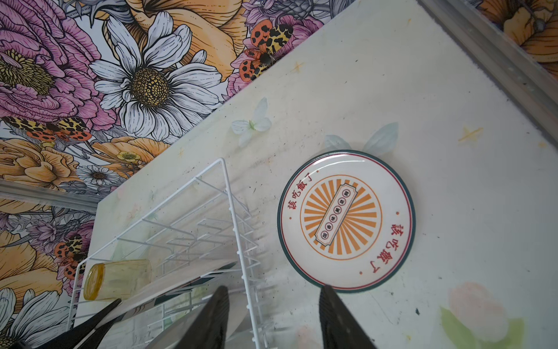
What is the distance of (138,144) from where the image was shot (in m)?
0.608

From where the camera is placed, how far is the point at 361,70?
1.066 feet

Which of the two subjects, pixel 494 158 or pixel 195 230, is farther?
pixel 195 230

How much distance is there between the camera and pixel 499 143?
212 millimetres

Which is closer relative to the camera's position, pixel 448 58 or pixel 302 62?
pixel 448 58

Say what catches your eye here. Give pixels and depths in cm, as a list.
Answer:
- amber tumbler [119,279]: 38.7 cm

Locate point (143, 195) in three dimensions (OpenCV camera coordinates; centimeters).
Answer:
(-40.4, 3.0, 60.5)

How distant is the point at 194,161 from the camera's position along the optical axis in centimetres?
51.0

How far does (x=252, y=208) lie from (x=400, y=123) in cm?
26.5

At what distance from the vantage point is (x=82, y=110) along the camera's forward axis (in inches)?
18.86

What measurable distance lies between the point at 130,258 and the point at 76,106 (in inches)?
15.17

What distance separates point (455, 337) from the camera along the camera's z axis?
0.191m

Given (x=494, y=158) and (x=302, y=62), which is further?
(x=302, y=62)

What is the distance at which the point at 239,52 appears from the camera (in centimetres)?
43.6

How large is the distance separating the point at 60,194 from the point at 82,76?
564 millimetres

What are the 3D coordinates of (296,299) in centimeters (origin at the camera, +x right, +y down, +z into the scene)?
(3.4, 15.3, 27.9)

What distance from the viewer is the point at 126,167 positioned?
27.17 inches

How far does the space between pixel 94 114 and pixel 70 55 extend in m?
0.146
